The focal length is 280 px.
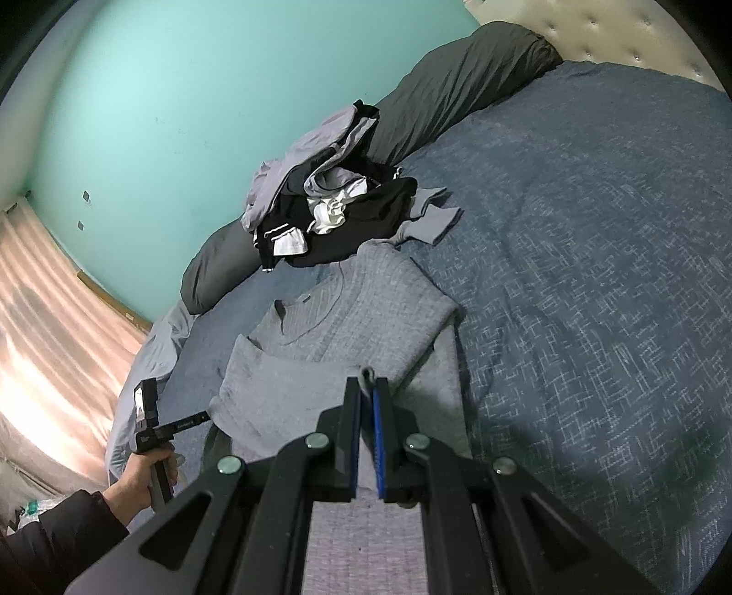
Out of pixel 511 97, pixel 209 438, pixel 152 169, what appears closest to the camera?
pixel 209 438

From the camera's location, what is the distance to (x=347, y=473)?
0.226 ft

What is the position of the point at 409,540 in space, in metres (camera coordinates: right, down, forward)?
(0.034, 0.170, 0.162)

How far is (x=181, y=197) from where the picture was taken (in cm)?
113.9

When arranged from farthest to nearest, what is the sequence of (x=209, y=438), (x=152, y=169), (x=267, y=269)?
(x=152, y=169), (x=267, y=269), (x=209, y=438)

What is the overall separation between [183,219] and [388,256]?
4.525ft

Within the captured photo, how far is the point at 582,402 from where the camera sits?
14.7cm

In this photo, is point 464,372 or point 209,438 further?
point 209,438

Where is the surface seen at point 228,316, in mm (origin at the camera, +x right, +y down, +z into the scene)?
(-475, 5, 912)

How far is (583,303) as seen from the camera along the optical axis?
0.617 feet

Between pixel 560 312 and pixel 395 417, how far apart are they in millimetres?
196

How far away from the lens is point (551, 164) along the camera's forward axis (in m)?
0.307

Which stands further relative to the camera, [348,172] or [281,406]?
[348,172]

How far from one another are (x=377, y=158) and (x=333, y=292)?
1.668 feet

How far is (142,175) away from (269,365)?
4.691 feet

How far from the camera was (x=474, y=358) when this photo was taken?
0.247 m

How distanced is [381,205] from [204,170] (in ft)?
3.523

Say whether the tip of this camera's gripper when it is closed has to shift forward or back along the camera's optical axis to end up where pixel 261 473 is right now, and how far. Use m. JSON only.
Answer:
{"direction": "back", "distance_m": 0.062}

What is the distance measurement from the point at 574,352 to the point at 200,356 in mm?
1052

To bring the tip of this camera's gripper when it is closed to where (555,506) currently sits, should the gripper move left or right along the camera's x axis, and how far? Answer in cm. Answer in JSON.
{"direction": "right", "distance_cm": 4.5}

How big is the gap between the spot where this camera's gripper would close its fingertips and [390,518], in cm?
14.1

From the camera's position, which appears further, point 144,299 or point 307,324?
point 144,299

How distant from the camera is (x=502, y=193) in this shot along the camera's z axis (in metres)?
0.352

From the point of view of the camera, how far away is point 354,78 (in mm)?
824

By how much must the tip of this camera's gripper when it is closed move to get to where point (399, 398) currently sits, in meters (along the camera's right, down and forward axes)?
(0.033, 0.045, 0.140)

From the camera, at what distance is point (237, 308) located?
0.897 meters

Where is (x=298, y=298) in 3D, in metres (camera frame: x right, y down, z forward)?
(-0.129, -0.033, 0.549)
